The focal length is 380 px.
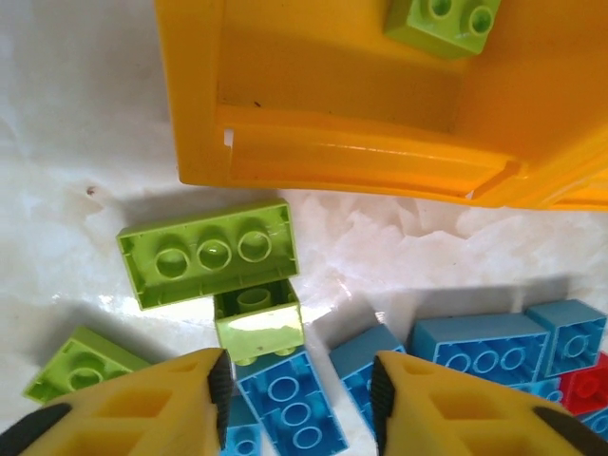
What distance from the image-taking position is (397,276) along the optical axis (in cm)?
18.1

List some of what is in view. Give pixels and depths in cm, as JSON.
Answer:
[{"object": "blue brick", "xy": [285, 404], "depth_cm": 16.4}, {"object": "lime brick", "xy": [207, 252], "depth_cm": 14.5}]

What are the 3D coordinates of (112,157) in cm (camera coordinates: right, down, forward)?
(-6.8, -2.7, 13.6)

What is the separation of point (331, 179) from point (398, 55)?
0.063 metres

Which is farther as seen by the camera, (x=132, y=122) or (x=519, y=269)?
(x=519, y=269)

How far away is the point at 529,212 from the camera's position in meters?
0.187

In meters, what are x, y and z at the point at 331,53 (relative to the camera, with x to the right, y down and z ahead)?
(0.013, -0.067, 0.140)

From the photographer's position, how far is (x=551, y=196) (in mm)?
136

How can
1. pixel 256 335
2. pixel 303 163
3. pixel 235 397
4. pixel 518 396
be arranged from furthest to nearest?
pixel 235 397
pixel 256 335
pixel 303 163
pixel 518 396

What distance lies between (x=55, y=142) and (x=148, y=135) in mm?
32

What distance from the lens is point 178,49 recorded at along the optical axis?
0.070 m

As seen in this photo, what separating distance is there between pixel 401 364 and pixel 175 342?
0.116m

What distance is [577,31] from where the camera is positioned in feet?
0.349

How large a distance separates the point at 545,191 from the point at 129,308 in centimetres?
16.8

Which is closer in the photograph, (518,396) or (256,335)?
(518,396)

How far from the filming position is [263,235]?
0.475 ft

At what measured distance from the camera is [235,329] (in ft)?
0.443

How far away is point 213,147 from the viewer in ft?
0.330
